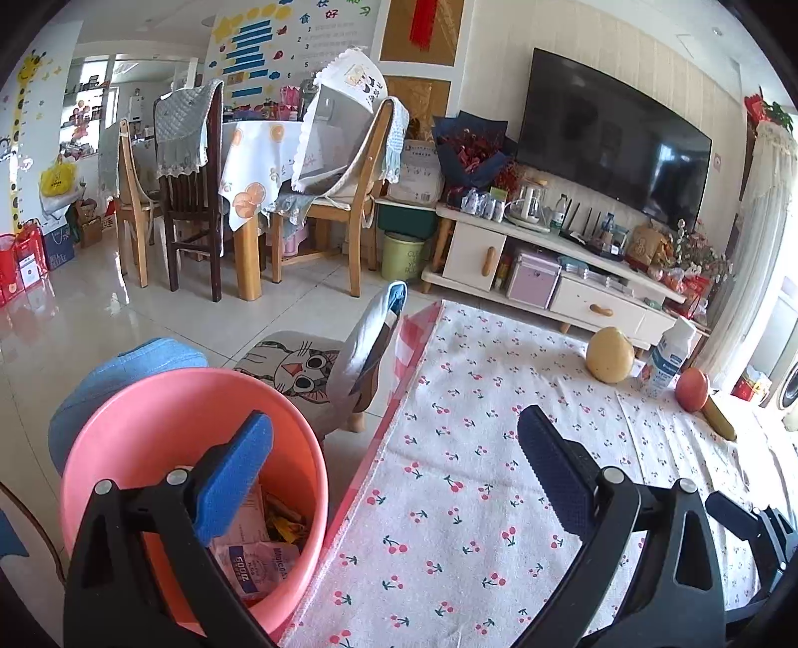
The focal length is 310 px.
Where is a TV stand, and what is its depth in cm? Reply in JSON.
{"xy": [589, 294], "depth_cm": 125.7}
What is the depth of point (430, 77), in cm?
122.2
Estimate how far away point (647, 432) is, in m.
0.29
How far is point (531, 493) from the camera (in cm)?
22.1
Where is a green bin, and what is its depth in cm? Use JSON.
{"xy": [402, 254], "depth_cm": 149.7}
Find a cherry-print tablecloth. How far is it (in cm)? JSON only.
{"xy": [474, 474], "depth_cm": 23.6}
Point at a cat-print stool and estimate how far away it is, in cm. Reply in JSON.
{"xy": [295, 374], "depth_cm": 57.2}
